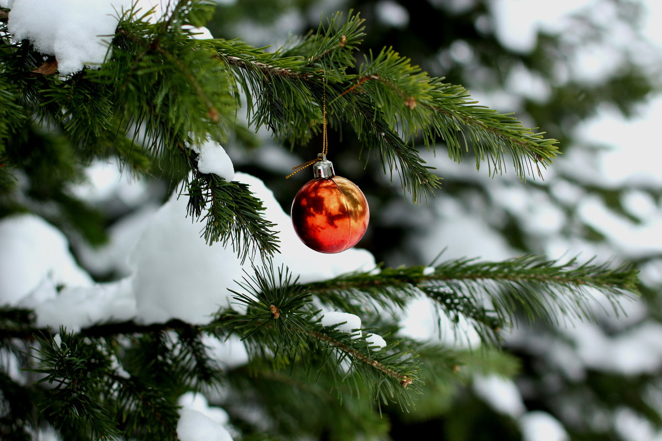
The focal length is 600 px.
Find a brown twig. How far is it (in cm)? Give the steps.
Position in the image: (362, 358)
Edge pixels: (310, 331), (412, 382)
Apparent size = √((412 - 310)² + (382 - 331)²) = 114 px
True size ≈ 5.2 cm
Distance = focal length × true size / apparent size = 600 × 5.2 / 114 = 27.4 cm
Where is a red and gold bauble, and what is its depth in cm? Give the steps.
Position in the image: (330, 211)
Edge pixels: (321, 157), (336, 252)
Apparent size = √((336 - 321)² + (252 - 157)²) = 96 px
True size ≈ 4.9 cm
Distance = focal length × true size / apparent size = 600 × 4.9 / 96 = 30.6 cm
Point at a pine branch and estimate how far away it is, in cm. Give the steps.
Position in the image: (492, 288)
Edge pixels: (310, 288), (635, 288)
Apparent size = 635 - 310 = 325 px
True size ≈ 18.6 cm
Distance = focal length × true size / apparent size = 600 × 18.6 / 325 = 34.3 cm
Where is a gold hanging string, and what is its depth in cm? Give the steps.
Position in the image: (324, 139)
Edge pixels: (289, 178), (325, 79)
Apparent size = √((325 - 289)² + (178 - 79)²) = 105 px
True size ≈ 5.5 cm
Distance = focal length × true size / apparent size = 600 × 5.5 / 105 = 31.4 cm
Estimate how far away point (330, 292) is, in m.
0.35
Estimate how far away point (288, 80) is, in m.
0.28
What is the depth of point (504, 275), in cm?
34.0
